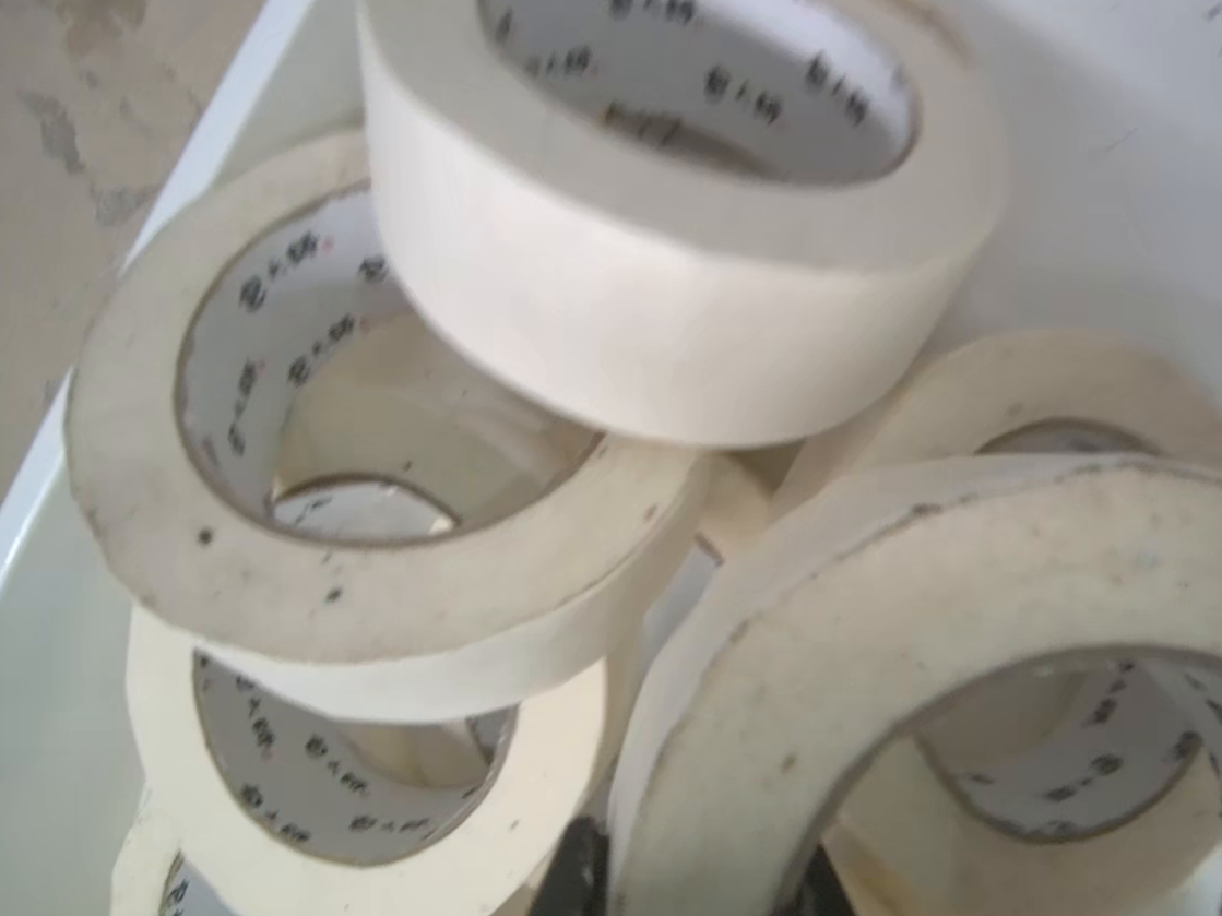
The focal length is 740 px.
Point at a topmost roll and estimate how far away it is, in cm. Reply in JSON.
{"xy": [655, 205], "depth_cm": 10.2}
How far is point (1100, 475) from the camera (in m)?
0.065
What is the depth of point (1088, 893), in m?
0.152
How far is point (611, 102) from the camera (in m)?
0.182
